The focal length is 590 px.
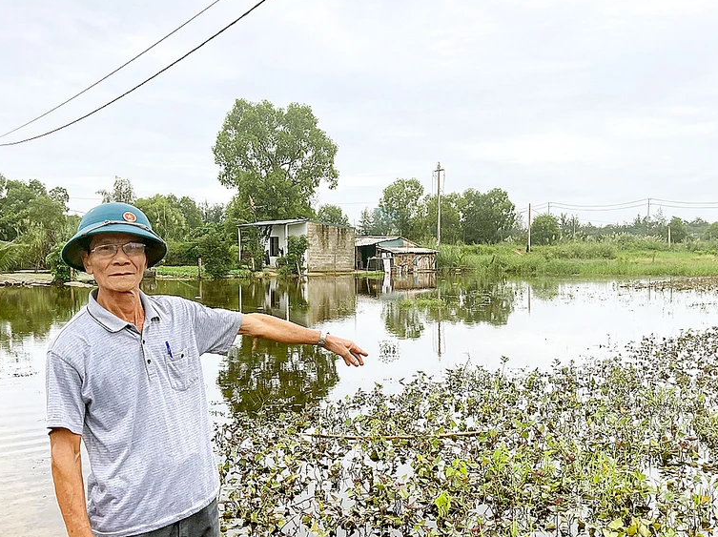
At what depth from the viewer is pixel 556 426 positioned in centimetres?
621

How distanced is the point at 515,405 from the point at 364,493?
3.10 metres

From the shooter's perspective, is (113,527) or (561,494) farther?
(561,494)

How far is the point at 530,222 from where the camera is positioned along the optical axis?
161ft

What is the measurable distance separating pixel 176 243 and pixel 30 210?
343 inches

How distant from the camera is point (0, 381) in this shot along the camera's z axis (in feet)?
29.2

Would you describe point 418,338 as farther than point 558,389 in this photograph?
Yes

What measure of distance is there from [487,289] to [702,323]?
12168mm

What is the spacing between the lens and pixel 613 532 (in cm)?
362

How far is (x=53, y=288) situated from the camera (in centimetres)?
2495

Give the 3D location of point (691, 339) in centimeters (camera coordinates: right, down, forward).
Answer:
(677, 144, 1174)

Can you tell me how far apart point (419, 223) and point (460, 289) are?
31097mm

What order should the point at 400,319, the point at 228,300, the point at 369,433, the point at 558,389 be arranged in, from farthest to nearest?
the point at 228,300
the point at 400,319
the point at 558,389
the point at 369,433

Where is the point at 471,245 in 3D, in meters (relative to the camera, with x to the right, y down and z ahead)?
(9.54, -1.92, 49.61)

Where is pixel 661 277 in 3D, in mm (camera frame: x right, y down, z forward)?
(17833, 512, 34172)

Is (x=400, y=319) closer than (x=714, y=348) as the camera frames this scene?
No

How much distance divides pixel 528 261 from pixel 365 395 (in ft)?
113

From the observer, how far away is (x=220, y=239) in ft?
101

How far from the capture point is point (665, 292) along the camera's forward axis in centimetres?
2385

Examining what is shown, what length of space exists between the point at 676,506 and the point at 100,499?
153 inches

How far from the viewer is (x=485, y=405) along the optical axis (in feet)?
22.9

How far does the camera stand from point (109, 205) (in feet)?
7.79

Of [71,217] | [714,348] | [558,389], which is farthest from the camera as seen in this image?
[71,217]
